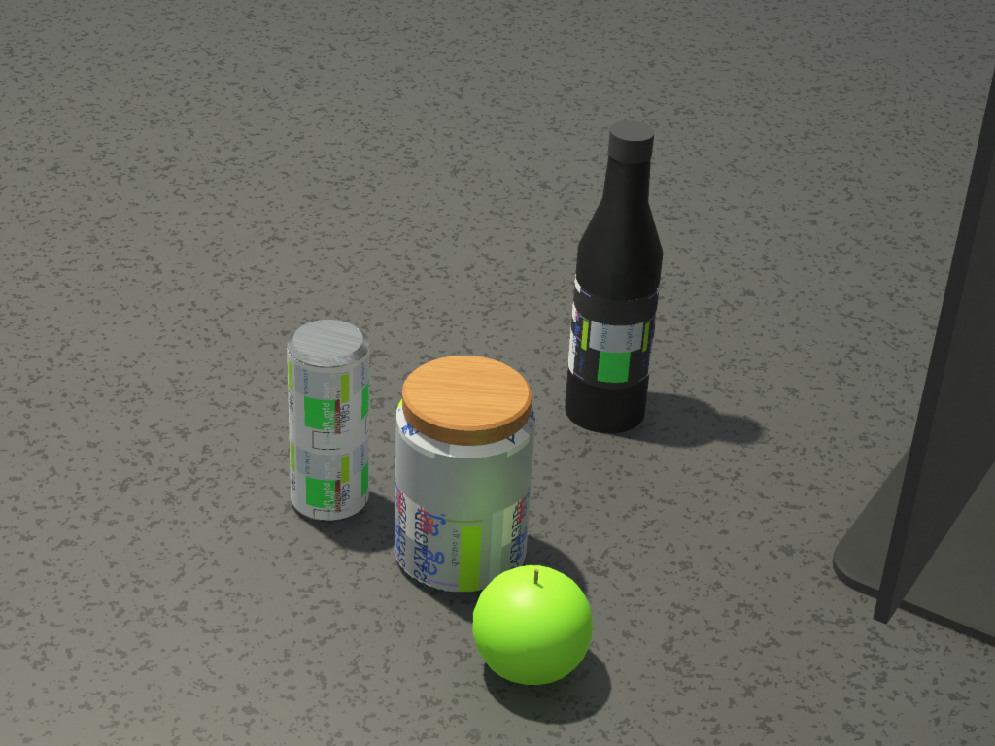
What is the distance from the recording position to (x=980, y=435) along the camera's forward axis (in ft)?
3.316

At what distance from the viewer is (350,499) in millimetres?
1193

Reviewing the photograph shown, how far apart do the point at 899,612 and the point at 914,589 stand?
19mm

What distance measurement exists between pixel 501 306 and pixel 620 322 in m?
0.210

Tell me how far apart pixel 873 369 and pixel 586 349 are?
25.9 cm

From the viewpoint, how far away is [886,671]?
1107 millimetres

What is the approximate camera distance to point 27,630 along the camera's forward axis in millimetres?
1102

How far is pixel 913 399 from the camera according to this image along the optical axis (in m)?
1.355

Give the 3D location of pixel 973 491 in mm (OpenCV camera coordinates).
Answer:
(281, 70, 1051)

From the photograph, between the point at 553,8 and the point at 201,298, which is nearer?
the point at 201,298

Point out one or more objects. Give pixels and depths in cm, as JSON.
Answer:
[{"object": "bottle", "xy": [616, 292], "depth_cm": 123.2}]

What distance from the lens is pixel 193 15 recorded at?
188.9 centimetres

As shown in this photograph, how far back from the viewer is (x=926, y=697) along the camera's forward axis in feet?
3.574

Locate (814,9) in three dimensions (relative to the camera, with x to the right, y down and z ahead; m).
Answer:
(0.353, -0.405, 1.980)

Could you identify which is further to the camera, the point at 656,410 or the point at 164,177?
the point at 164,177

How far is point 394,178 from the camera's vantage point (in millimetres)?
1609

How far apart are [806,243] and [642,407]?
0.321m

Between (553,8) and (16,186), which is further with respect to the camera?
(553,8)
